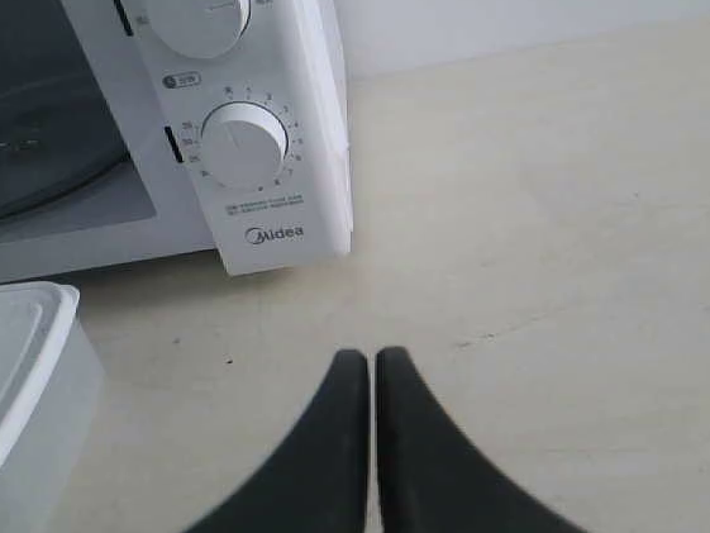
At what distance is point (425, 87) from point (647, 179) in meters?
0.256

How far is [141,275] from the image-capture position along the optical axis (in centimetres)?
45.1

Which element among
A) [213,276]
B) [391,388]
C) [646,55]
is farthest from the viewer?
[646,55]

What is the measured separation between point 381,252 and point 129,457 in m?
0.193

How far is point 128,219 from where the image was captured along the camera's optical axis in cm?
41.6

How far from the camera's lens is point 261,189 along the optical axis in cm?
35.6

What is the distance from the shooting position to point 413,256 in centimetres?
41.5

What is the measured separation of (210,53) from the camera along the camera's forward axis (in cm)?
29.6

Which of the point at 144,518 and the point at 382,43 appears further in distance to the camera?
the point at 382,43

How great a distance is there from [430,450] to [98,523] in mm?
274

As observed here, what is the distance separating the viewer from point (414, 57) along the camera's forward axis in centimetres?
65.2

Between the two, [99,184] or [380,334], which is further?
[99,184]

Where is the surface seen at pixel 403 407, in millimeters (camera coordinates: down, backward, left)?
(21, -94, -7)

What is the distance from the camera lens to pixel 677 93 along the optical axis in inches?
20.47

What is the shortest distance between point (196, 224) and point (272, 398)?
0.134 m

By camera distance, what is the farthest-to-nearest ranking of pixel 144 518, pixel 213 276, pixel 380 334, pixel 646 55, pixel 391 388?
pixel 646 55 > pixel 213 276 > pixel 380 334 > pixel 144 518 > pixel 391 388

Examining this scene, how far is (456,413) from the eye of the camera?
1.028ft

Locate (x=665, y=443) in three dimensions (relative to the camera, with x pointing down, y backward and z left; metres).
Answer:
(0.078, -0.281, -0.137)

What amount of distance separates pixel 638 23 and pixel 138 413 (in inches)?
23.67

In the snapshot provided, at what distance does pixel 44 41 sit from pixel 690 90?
591mm

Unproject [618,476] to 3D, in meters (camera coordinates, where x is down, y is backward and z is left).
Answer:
(0.090, -0.274, -0.113)

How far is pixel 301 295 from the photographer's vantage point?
40.3cm

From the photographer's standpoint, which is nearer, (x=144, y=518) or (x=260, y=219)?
(x=144, y=518)
